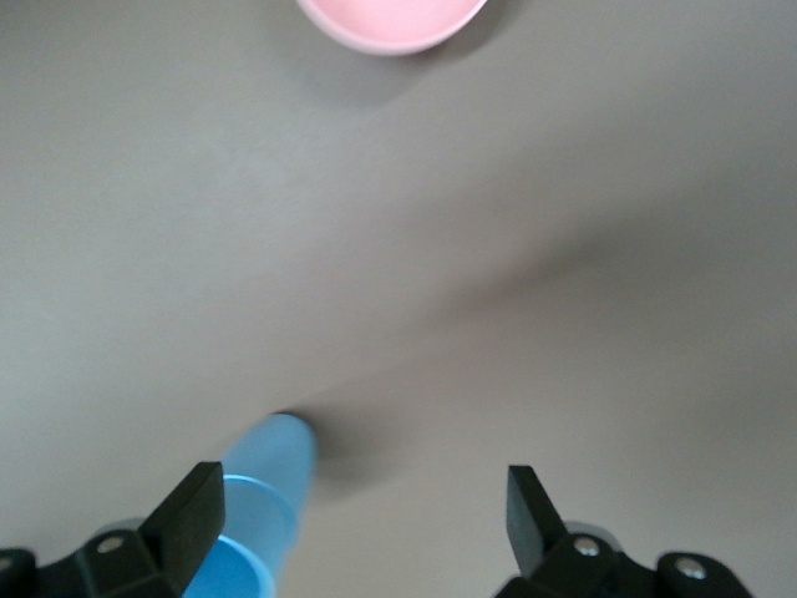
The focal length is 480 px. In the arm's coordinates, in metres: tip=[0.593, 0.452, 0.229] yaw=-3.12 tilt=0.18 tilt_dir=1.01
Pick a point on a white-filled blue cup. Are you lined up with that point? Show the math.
White-filled blue cup: at (269, 466)
Spot straight below the gripper: (413, 298)
Offset right in the picture ≈ -0.099 m
Offset up in the picture ≈ -0.106 m
Picture right, in the arm's axes = (cos(yaw), sin(yaw)) = (cos(-3.12), sin(-3.12)) = (-1.000, -0.022)
Picture up, in the arm's axes = (-sin(yaw), cos(yaw)) = (0.022, -1.000)
Move = offset right · picture right + offset up · picture up = -0.099 · (-1.000, -0.022) + (-0.106) · (0.022, -1.000) = (0.097, 0.108) m
Goal = tip + move = (0.593, 0.452) + (0.097, 0.108) = (0.690, 0.560) m
Length of the move = √(0.097² + 0.108²) = 0.145 m
Lined up (within 0.02 m)? 0.145 ≥ 0.02, so no
